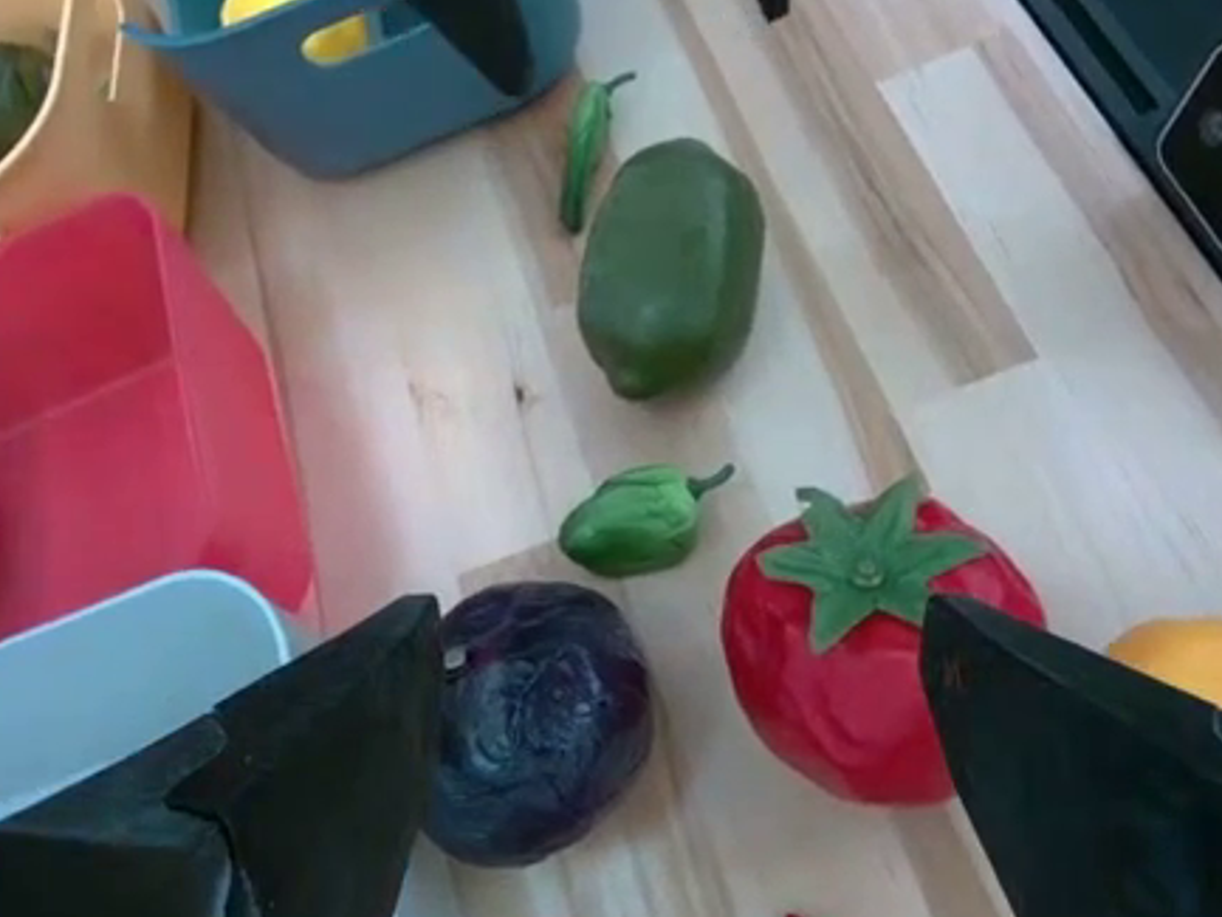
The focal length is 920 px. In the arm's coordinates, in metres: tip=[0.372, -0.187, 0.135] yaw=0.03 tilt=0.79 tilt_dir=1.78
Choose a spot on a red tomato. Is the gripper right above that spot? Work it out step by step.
Red tomato: pixel (859, 644)
Spot straight below the gripper: (739, 777)
Gap right in the image ≈ 0.028 m
Gap up in the image ≈ 0.018 m
Image right, in the arm's axes = (cos(yaw), sin(yaw)) = (cos(0.03), sin(0.03)) = (1.000, 0.030)
Image up, in the arm's axes = (-sin(yaw), cos(yaw)) = (-0.030, 1.000)
Move = gap right × image right + gap up × image up = 0.028 × (1.000, 0.030) + 0.018 × (-0.030, 1.000) = (0.027, 0.019) m
Goal = tip + move = (0.372, -0.187) + (0.027, 0.019) = (0.399, -0.168) m
Length of the move = √(0.027² + 0.019²) = 0.033 m
Lined up (within 0.02 m)? 0.033 ≥ 0.02, so no
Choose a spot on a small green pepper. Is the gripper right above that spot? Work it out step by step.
Small green pepper: pixel (644, 517)
Spot straight below the gripper: (739, 777)
Gap right in the image ≈ -0.019 m
Gap up in the image ≈ 0.065 m
Image right, in the arm's axes = (cos(yaw), sin(yaw)) = (cos(0.03), sin(0.03)) = (1.000, 0.030)
Image up, in the arm's axes = (-sin(yaw), cos(yaw)) = (-0.030, 1.000)
Move = gap right × image right + gap up × image up = -0.019 × (1.000, 0.030) + 0.065 × (-0.030, 1.000) = (-0.021, 0.064) m
Goal = tip + move = (0.372, -0.187) + (-0.021, 0.064) = (0.351, -0.123) m
Length of the move = √((-0.021)² + 0.064²) = 0.067 m
Lined up (within 0.02 m)? 0.067 ≥ 0.02, so no
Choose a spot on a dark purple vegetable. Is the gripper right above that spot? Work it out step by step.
Dark purple vegetable: pixel (537, 712)
Spot straight below the gripper: (739, 777)
Gap right in the image ≈ -0.039 m
Gap up in the image ≈ 0.008 m
Image right, in the arm's axes = (cos(yaw), sin(yaw)) = (cos(0.03), sin(0.03)) = (1.000, 0.030)
Image up, in the arm's axes = (-sin(yaw), cos(yaw)) = (-0.030, 1.000)
Move = gap right × image right + gap up × image up = -0.039 × (1.000, 0.030) + 0.008 × (-0.030, 1.000) = (-0.039, 0.007) m
Goal = tip + move = (0.372, -0.187) + (-0.039, 0.007) = (0.333, -0.180) m
Length of the move = √((-0.039)² + 0.007²) = 0.040 m
Lined up (within 0.02 m)? 0.040 ≥ 0.02, so no
